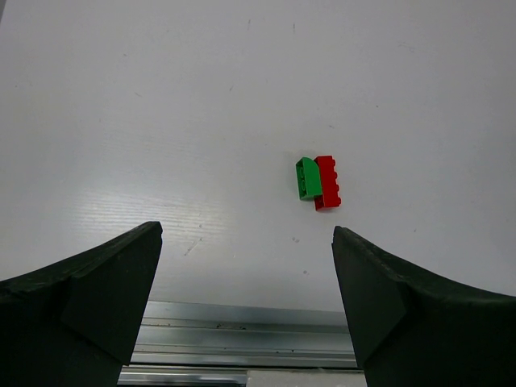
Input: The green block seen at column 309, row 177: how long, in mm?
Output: around 50 millimetres
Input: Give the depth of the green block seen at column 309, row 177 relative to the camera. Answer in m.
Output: around 0.374 metres
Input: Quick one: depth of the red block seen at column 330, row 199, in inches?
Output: around 14.7 inches
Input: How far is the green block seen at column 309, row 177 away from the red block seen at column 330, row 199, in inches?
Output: around 1.4 inches
